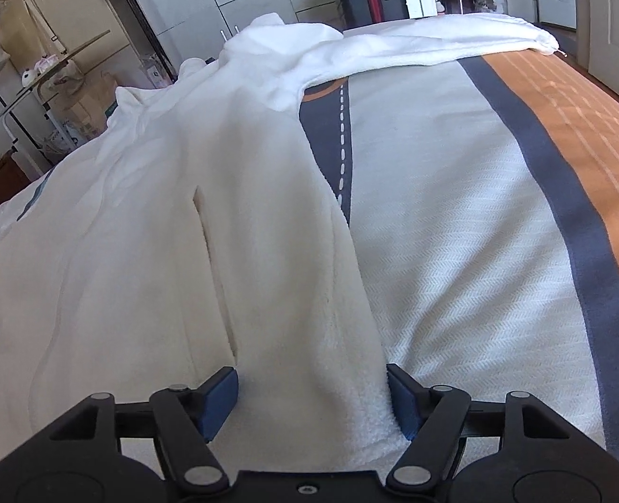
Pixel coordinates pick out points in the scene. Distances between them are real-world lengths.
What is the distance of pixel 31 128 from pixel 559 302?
7.999ft

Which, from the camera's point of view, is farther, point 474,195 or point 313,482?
point 474,195

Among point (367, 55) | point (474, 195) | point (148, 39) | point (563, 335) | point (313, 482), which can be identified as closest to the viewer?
point (313, 482)

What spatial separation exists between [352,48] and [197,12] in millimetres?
1653

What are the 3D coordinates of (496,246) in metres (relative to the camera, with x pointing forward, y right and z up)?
(0.168, 0.097, 0.005)

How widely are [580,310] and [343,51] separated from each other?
1.038 ft

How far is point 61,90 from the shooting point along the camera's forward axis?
62.01 inches

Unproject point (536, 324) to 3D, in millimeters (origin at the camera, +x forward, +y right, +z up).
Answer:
(136, 104, -30)

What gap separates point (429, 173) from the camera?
0.719ft

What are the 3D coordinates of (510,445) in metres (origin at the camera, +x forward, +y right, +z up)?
(0.057, 0.042, -0.039)

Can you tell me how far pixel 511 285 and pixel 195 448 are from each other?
0.152 meters

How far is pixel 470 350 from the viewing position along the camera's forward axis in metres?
0.139

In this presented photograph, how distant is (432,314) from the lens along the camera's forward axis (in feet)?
0.513

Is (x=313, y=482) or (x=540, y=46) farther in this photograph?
(x=540, y=46)

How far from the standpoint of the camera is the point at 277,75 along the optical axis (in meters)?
0.338

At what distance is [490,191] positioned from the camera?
7.61 inches

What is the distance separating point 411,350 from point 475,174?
0.409ft

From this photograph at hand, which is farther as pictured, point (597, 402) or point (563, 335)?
point (563, 335)

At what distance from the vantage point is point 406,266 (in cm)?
17.8

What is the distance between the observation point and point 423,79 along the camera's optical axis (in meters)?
0.306

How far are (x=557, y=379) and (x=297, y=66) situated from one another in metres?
0.349

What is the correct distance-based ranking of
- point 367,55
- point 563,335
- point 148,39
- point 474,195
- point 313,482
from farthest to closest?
point 148,39
point 367,55
point 474,195
point 563,335
point 313,482

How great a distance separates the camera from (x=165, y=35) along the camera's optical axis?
4.945 ft
